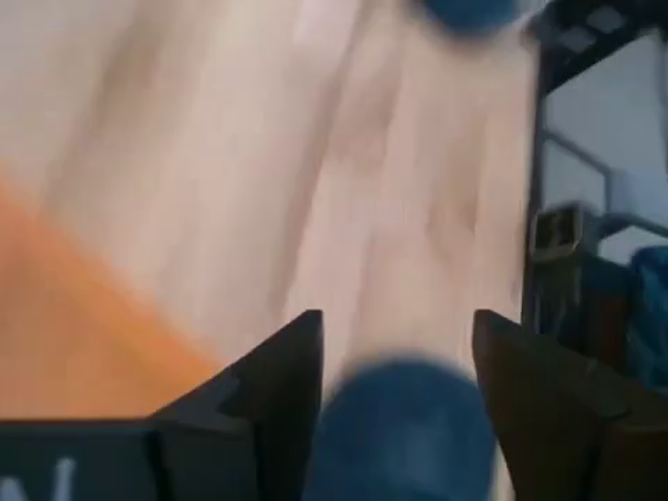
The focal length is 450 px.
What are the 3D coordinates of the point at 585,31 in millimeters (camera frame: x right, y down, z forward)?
(369, -322, 637)

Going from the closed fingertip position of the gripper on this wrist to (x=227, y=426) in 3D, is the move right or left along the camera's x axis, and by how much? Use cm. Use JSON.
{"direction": "left", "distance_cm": 3.0}

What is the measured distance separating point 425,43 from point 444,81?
0.129 feet

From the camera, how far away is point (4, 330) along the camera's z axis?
21.8cm

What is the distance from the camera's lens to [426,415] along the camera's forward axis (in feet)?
0.97

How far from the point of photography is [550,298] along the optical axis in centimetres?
37.4

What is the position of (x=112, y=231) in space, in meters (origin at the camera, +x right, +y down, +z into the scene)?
(-0.120, -0.010, 0.251)

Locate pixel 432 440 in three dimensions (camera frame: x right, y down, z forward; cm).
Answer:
(6.6, 12.7, 29.5)

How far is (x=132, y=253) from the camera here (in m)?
0.25

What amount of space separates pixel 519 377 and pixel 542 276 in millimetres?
333

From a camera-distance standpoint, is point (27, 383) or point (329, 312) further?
point (329, 312)

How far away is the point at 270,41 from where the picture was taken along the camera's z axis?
13.12 inches

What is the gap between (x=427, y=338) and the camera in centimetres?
32.3

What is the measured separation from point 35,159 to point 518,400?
0.864 feet

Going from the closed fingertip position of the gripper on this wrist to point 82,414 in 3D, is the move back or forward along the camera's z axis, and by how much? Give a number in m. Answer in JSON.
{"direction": "forward", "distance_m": 0.113}

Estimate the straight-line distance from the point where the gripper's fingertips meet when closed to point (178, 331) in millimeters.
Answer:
177

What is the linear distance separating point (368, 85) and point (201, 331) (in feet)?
0.76

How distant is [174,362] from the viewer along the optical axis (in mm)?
246

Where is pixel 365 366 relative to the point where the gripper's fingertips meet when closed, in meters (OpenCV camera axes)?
(0.004, 0.056, 0.187)

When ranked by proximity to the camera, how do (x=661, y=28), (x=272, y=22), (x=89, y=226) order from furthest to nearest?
(x=661, y=28)
(x=272, y=22)
(x=89, y=226)

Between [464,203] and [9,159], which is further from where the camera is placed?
[464,203]

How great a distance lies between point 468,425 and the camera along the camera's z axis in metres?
0.30

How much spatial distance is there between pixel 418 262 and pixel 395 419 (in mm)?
114

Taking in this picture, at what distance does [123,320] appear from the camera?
24.1 centimetres

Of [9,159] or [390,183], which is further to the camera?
[390,183]

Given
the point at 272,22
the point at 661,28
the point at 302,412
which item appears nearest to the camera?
the point at 302,412

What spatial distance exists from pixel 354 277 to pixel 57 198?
0.585 ft
